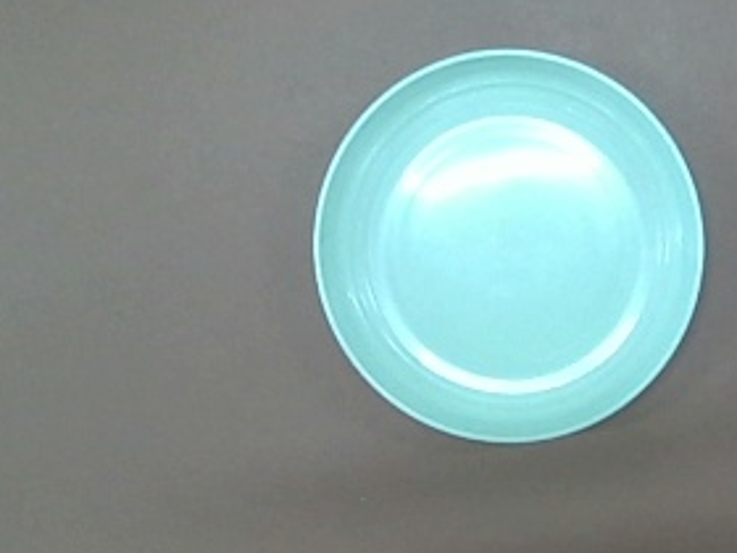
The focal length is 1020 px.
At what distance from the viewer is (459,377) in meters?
0.539

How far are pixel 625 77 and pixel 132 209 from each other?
26.8 centimetres

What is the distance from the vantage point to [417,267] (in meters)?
0.544

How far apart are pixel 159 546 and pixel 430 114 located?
281 millimetres

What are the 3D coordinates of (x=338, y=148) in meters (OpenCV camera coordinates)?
(-0.014, -0.065, 0.555)

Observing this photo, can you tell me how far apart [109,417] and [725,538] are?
34.5cm

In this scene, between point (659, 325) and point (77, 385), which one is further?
point (77, 385)

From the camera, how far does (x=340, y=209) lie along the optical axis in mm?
536

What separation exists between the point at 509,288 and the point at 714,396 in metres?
0.125

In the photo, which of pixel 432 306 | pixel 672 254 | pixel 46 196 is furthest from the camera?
pixel 46 196

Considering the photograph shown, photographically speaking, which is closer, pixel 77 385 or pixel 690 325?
pixel 690 325

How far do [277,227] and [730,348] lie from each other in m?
0.249

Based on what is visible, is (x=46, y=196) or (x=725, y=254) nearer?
(x=725, y=254)

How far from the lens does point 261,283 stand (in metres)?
0.565

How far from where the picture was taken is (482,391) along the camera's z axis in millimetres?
535

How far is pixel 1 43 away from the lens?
1.916 ft

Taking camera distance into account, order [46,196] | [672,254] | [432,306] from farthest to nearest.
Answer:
[46,196], [432,306], [672,254]

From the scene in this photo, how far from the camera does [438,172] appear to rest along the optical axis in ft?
1.770

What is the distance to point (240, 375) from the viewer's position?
1.871 feet

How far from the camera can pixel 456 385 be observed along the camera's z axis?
1.761 feet

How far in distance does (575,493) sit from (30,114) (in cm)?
35.1

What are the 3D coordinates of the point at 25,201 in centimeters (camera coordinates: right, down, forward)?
(-17.9, -3.7, 58.7)

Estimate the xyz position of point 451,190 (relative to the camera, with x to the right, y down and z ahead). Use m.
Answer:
(0.044, -0.044, 0.539)
